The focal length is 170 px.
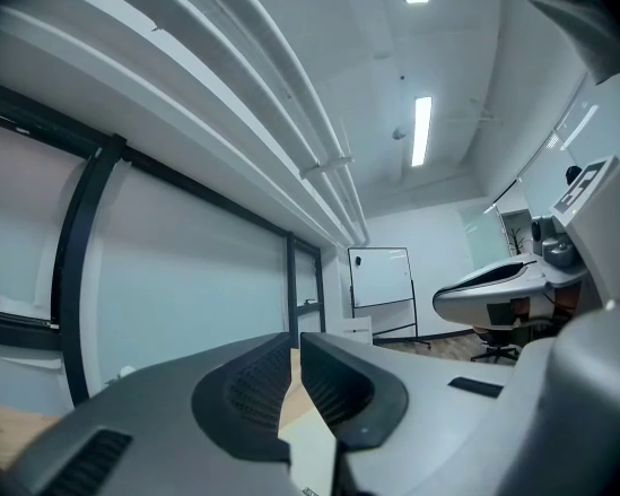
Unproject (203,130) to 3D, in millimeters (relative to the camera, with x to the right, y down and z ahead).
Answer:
(-518, -593, 658)

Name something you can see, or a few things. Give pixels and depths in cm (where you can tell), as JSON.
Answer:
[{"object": "cream strip", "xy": [312, 457]}, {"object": "whiteboard", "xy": [382, 293], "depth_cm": 243.6}]

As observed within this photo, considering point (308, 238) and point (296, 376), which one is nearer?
point (296, 376)

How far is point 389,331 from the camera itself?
2.548 meters

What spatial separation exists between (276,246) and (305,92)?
132.8cm

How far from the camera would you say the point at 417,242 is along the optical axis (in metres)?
2.952

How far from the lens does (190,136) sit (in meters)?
0.583

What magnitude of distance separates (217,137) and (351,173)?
267.9 centimetres

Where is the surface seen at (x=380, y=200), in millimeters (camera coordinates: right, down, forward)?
(1466, -988, 3383)

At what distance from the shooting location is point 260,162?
42.42 inches

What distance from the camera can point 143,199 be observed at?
2.037 ft

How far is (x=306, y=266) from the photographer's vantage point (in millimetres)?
2268

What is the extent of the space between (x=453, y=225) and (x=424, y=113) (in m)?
2.227

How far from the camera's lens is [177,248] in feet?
2.570

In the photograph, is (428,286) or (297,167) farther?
(428,286)

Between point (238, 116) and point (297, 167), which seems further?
point (297, 167)

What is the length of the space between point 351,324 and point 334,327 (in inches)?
5.87

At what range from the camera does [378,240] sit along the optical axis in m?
3.239
